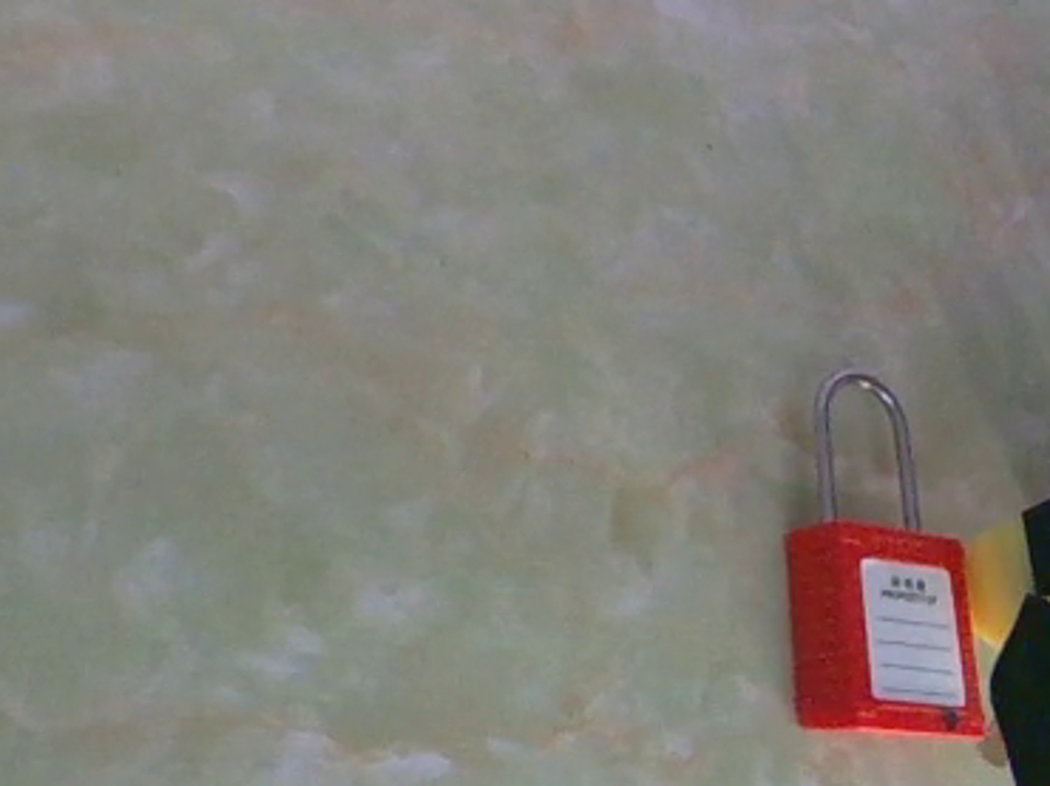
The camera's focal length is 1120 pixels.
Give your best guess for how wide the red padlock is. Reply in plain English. About 1.7 inches across.
